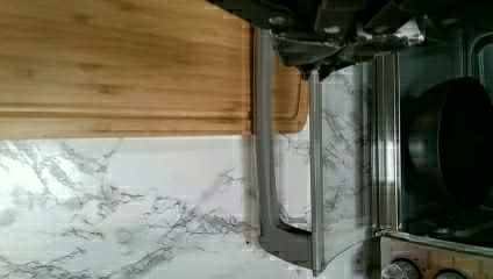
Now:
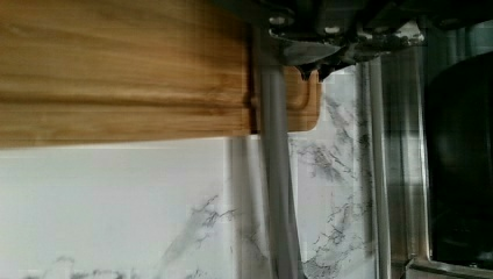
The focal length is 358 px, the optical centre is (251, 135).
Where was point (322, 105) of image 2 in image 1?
[321, 116]
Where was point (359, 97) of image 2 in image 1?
[357, 109]
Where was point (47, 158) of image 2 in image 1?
[148, 142]
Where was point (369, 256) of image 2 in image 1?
[359, 227]
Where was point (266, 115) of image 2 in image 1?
[259, 124]
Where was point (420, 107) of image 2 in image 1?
[397, 119]
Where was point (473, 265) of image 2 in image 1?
[426, 235]
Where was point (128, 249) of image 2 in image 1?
[183, 189]
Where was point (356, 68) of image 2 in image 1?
[354, 88]
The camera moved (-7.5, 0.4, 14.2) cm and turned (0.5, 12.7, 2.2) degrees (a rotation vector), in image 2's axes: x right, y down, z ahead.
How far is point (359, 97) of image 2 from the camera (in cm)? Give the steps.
Same point in image 1: (357, 109)
Lens distortion: small
Corrected for the turn = (357, 109) rotated by (-0.5, -12.7, -2.2) degrees = (274, 111)
Parallax in x = 274 - 359 = -85 px
Pixels from centre = 274 - 251 = 23 px
Depth = (focal length × move right - pixels from centre × move ahead) / parallax = (358 × (-7.5) - 23 × 14.2) / (-85) = (-2685 - 326.6) / (-85) = -3011.6 / (-85) = 35.4 cm
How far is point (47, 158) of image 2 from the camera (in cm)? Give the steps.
Same point in image 1: (148, 142)
Lens distortion: small
Corrected for the turn = (148, 142) rotated by (-0.5, -12.7, -2.2) degrees = (55, 152)
Parallax in x = 55 - 47 = 8 px, too small to triangulate
Depth by eye ≈ 13.6 cm
